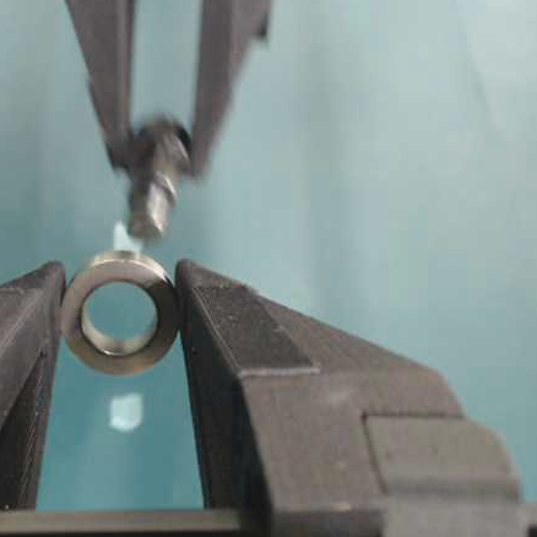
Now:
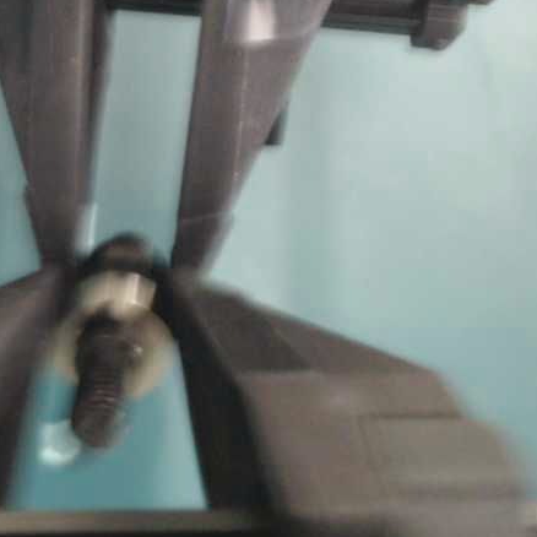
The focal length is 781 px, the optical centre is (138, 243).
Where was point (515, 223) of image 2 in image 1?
[511, 219]
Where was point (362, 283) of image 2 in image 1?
[375, 275]
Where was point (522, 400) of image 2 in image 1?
[526, 368]
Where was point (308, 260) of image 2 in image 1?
[325, 258]
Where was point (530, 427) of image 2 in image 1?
[535, 391]
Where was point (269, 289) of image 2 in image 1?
[292, 284]
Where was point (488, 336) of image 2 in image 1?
[492, 315]
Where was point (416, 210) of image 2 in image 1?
[420, 212]
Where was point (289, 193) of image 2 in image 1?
[306, 203]
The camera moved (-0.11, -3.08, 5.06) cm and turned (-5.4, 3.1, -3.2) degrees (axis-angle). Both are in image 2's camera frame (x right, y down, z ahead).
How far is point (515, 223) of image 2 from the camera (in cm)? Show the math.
In image 1: (511, 219)
Lens distortion: small
With the camera's turn undone = (511, 219) rotated by (5.4, -3.1, 3.2) degrees = (465, 166)
Parallax in y = 166 - 223 = -57 px
Pixels from centre = 166 - 243 = -77 px
Depth = (focal length * move down - pixels from centre * move ahead) / parallax = (781 * (-3.08) - (-77) * 5.06) / (-57) = (-2405.48 - (-389.62)) / (-57) = -2015.86 / (-57) = 35.4 cm
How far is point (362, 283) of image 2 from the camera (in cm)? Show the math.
In image 1: (375, 275)
Lens distortion: small
With the camera's turn undone = (375, 275) rotated by (5.4, -3.1, 3.2) degrees = (329, 213)
Parallax in y = 213 - 283 = -70 px
Pixels from centre = 213 - 243 = -30 px
Depth = (focal length * move down - pixels from centre * move ahead) / parallax = (781 * (-3.08) - (-30) * 5.06) / (-70) = (-2405.48 - (-151.8)) / (-70) = -2253.68 / (-70) = 32.2 cm
